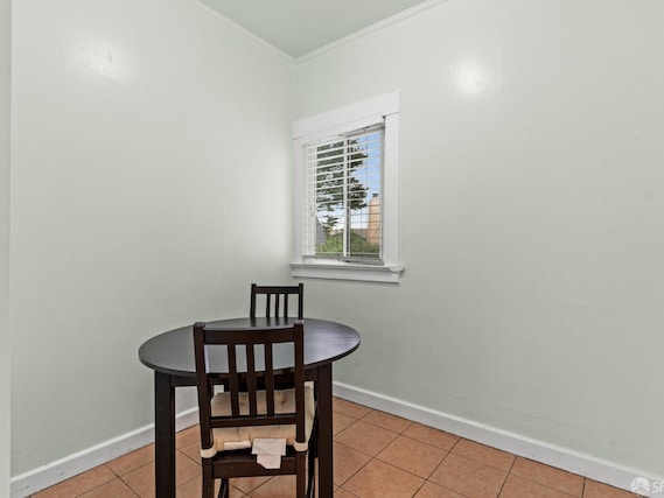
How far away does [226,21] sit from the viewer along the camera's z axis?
258 cm

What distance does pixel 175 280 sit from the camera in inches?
90.5

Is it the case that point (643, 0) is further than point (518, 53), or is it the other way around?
point (518, 53)

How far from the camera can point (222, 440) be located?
1327 mm

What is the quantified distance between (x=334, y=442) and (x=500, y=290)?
135cm

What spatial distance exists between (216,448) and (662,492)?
2.01 metres

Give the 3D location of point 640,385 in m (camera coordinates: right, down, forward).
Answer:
(1.49, 0.66, 1.70)

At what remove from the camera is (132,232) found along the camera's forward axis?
2.10 metres

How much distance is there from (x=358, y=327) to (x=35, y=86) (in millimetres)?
2350

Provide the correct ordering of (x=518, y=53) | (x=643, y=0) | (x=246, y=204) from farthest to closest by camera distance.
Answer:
(x=246, y=204) > (x=518, y=53) > (x=643, y=0)

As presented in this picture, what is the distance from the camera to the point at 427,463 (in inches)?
76.5

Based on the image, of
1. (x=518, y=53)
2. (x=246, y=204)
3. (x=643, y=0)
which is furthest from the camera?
(x=246, y=204)

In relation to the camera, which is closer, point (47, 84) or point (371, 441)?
point (47, 84)

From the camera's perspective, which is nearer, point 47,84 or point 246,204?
point 47,84

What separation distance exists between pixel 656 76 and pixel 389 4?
1588mm

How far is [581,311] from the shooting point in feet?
6.03

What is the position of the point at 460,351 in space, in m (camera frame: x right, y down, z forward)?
(0.81, 0.65, 2.23)

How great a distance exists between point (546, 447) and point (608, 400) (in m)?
0.42

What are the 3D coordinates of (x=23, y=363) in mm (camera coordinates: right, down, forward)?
(-1468, 545, 1709)

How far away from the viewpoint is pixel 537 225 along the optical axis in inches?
77.1

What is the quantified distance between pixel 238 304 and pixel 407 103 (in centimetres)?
189

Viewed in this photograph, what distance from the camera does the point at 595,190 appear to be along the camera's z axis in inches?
70.7

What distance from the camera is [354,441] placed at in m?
2.17
